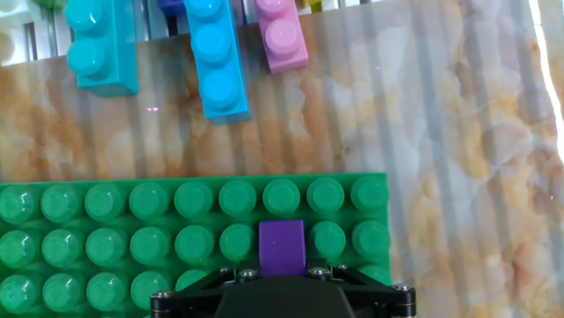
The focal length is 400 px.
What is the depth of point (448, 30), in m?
0.325
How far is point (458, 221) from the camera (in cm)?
31.9
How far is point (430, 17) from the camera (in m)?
0.326
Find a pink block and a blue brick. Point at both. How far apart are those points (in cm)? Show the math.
Pink block: pixel (277, 29), depth ≈ 29.0 cm
Blue brick: pixel (210, 18), depth ≈ 28.1 cm
Offset in the image plane ≈ 4.7 cm
Depth offset = 29.0 - 28.1 = 0.9 cm
Straight-line distance = √(offset in the image plane² + depth offset²) = √(4.7² + 0.9²) = 4.8 cm
